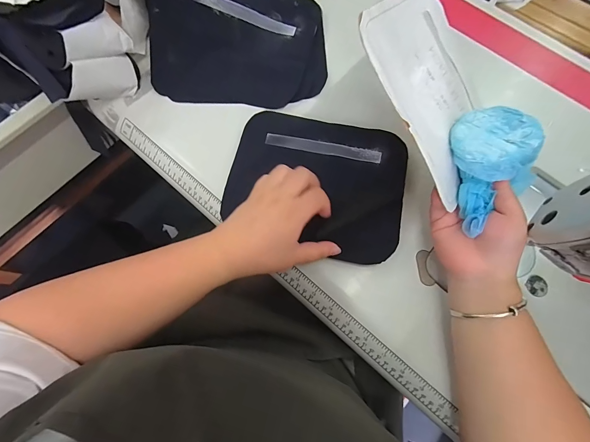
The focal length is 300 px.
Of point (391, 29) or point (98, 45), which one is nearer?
point (391, 29)

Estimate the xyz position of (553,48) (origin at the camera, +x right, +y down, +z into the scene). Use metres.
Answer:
(0.467, -0.312, 0.548)

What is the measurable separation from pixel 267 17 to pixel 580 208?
44.3 centimetres

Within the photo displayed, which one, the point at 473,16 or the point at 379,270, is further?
the point at 473,16

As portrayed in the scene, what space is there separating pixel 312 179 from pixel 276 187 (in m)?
0.04

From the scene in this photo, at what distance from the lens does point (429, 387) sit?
0.33 m

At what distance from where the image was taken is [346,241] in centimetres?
35.6

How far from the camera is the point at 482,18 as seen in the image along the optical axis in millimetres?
590

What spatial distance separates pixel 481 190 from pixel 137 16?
489mm

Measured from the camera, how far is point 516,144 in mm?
276

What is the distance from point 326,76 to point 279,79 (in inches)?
2.63

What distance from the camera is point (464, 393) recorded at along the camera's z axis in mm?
300

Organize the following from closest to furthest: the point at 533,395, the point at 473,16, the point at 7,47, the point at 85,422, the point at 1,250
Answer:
the point at 85,422, the point at 533,395, the point at 7,47, the point at 473,16, the point at 1,250

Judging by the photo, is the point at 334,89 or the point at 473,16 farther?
the point at 473,16

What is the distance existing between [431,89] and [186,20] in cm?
34.6

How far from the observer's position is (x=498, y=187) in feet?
0.98

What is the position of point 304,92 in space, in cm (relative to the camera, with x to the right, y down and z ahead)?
(1.4, -18.0, 42.1)

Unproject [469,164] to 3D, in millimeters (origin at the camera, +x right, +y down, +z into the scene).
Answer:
(166, -54, 289)

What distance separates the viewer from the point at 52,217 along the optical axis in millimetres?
986

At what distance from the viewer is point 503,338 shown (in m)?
0.28

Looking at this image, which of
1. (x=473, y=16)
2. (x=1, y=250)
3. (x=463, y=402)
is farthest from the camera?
(x=1, y=250)

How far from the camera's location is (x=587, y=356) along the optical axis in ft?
1.13

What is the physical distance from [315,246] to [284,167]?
3.60 inches
